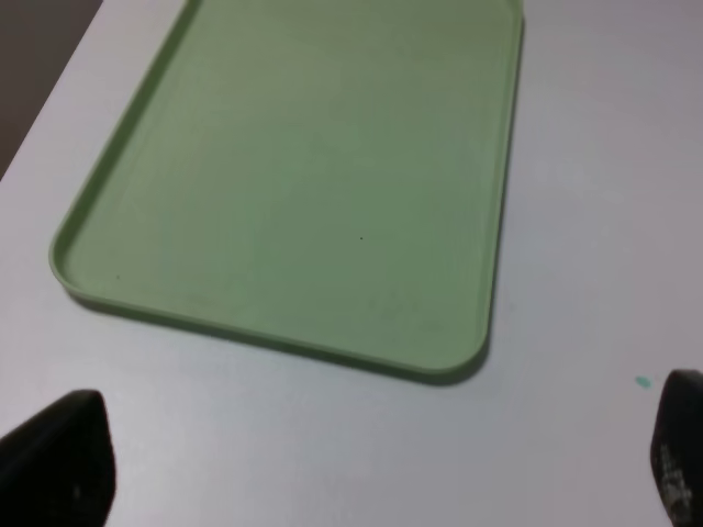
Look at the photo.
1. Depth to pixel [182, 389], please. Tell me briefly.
Pixel [182, 389] sits about 0.363 meters away.
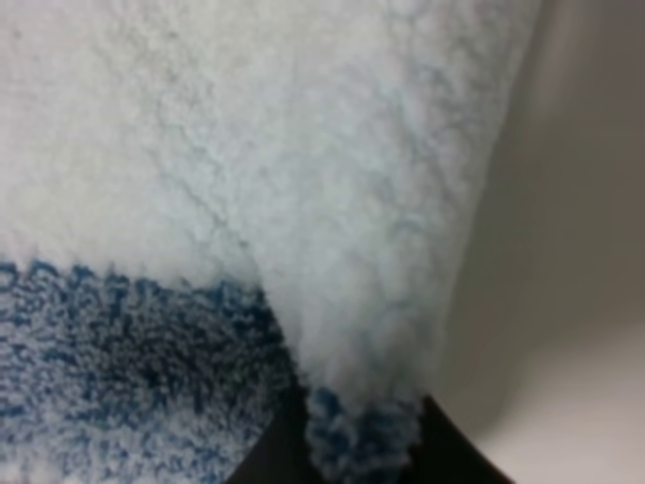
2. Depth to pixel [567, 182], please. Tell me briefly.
Pixel [567, 182] sits about 0.132 meters away.
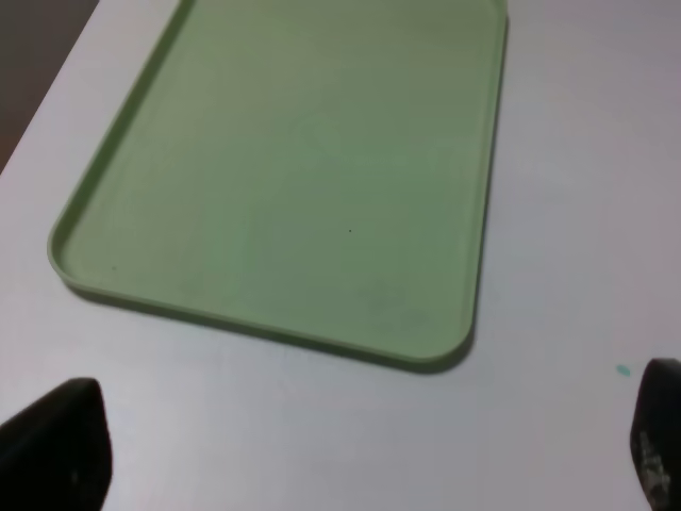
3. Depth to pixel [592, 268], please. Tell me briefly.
Pixel [592, 268] sits about 0.428 meters away.
